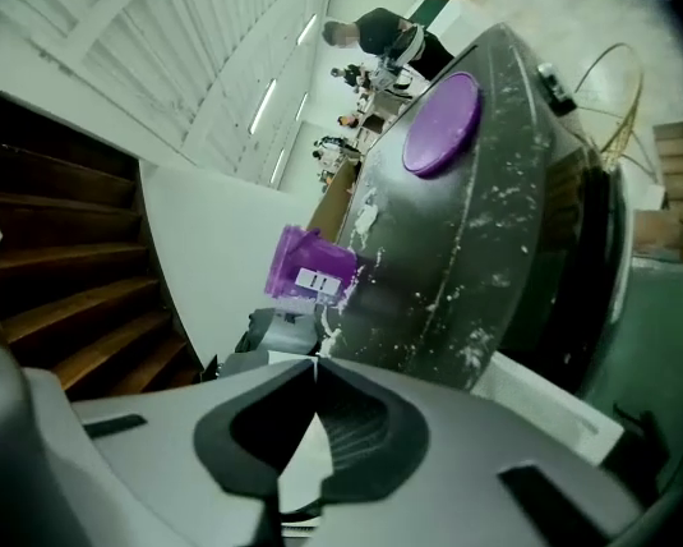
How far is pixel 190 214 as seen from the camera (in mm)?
1186

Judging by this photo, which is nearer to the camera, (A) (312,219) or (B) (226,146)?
(A) (312,219)

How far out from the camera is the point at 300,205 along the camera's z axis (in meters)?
1.480

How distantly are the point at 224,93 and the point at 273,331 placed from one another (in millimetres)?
2907

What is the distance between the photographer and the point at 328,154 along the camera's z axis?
417.3cm

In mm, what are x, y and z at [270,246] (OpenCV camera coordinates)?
(-553, -213, 1418)

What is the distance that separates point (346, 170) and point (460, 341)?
1.144m

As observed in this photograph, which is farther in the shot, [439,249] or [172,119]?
[172,119]

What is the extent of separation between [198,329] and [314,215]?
4.306 ft

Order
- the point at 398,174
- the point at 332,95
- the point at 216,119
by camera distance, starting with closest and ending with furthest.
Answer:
the point at 398,174, the point at 216,119, the point at 332,95

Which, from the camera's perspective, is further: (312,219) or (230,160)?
(230,160)

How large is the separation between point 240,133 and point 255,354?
373.5cm

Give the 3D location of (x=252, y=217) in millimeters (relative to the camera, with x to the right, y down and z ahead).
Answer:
(-687, -432, 1354)

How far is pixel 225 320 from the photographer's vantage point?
4.470 feet

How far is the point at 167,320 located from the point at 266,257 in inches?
37.19

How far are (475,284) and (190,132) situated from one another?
2.787 meters

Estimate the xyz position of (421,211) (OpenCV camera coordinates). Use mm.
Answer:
(106, -79, 238)

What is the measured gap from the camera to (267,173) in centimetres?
392.1

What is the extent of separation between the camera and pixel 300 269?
34.9cm

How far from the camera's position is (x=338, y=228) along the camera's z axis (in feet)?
3.711

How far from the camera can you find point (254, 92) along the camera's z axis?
2.318 metres

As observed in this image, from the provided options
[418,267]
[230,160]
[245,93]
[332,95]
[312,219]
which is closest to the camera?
[418,267]

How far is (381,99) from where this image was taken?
271.3 centimetres
